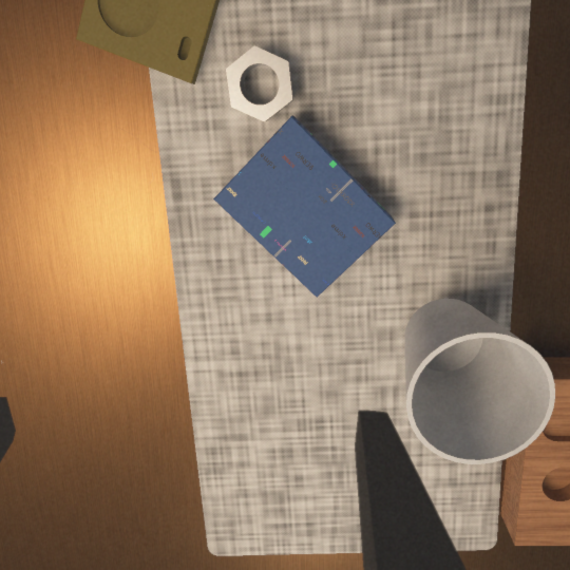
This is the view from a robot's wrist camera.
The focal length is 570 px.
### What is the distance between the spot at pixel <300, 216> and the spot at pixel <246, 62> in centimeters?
9.9 cm

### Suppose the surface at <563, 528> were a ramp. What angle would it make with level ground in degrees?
0 degrees

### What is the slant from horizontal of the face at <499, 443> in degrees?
82 degrees

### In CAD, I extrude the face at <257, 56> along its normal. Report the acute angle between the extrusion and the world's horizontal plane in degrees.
90 degrees

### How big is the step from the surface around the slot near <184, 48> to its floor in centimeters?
0.7 cm

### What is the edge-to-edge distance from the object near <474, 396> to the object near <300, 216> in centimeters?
6.0 cm

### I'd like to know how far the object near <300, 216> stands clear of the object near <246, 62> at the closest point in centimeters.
0.7 cm

